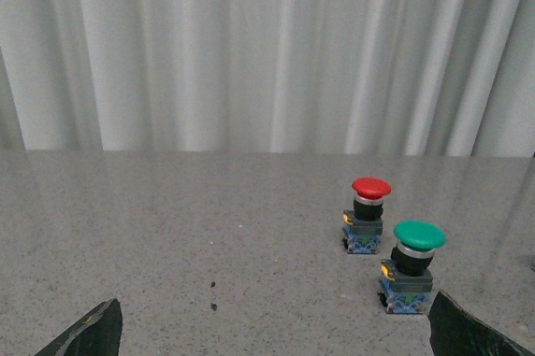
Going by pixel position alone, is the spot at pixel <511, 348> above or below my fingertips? In the picture, the spot at pixel <511, 348> is below the fingertips.
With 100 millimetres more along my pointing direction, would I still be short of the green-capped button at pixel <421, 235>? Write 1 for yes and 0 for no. 1
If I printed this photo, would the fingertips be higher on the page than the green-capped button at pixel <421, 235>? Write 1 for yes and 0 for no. 0.
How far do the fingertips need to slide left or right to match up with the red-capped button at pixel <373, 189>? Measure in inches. It comes to 5.1 inches right.
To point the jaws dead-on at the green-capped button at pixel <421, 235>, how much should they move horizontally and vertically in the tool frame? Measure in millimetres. Move the gripper 138 millimetres right and 81 millimetres down.
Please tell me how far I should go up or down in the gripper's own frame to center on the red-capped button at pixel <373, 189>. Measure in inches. The TCP, moving up or down in the gripper's own frame to center on the red-capped button at pixel <373, 189>, needs to go 3.2 inches down.
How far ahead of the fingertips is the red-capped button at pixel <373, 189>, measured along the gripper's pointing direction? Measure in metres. Approx. 0.264 metres.
